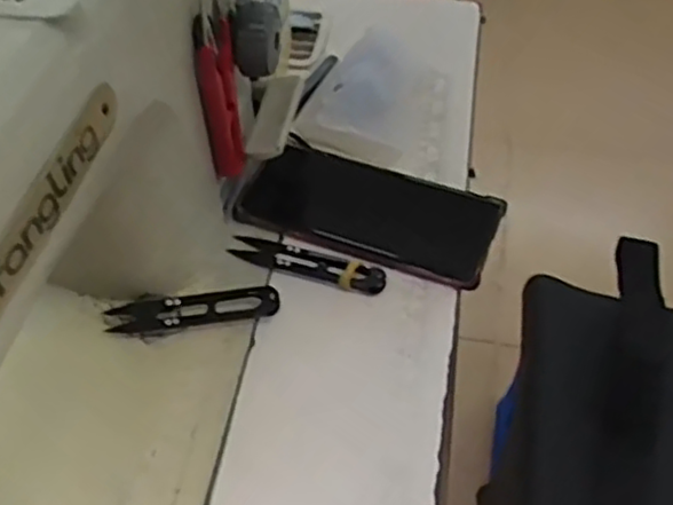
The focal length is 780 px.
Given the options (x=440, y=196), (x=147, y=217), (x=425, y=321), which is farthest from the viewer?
(x=440, y=196)

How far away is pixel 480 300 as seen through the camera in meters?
1.348

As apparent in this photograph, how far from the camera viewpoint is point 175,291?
46.9 cm

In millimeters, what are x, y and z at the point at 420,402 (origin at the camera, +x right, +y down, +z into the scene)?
(47, 84, 439)

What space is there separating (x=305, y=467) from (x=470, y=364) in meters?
1.011

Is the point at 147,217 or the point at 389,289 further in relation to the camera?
the point at 389,289

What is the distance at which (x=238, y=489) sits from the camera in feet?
1.311

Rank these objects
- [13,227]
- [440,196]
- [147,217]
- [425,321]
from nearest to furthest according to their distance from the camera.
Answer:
1. [13,227]
2. [147,217]
3. [425,321]
4. [440,196]

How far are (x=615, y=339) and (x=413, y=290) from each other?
25.96 inches

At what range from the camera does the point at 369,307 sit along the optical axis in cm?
47.2

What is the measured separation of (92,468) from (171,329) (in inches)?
3.55

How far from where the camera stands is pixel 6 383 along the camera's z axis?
42.8 centimetres

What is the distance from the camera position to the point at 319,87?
561 mm

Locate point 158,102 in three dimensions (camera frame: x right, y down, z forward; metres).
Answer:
(-0.083, -0.070, 0.365)

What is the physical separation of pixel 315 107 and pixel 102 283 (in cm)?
18.9

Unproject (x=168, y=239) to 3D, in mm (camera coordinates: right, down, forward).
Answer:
(-95, -7, 443)

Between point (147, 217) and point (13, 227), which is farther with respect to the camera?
point (147, 217)

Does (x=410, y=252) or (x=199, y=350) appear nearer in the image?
(x=199, y=350)

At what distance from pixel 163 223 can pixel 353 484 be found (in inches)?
6.86

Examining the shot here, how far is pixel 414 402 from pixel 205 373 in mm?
119

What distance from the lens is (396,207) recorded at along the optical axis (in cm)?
55.7

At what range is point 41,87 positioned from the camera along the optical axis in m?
0.274

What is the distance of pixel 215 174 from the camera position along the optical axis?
1.508 feet
